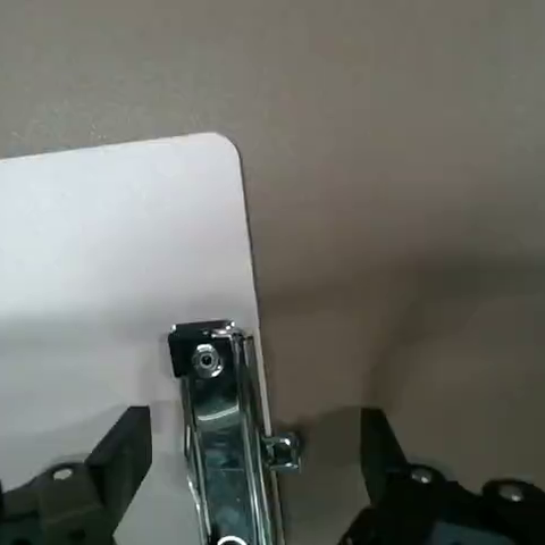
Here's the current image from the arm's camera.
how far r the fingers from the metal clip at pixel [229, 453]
Approx. 0.6 inches
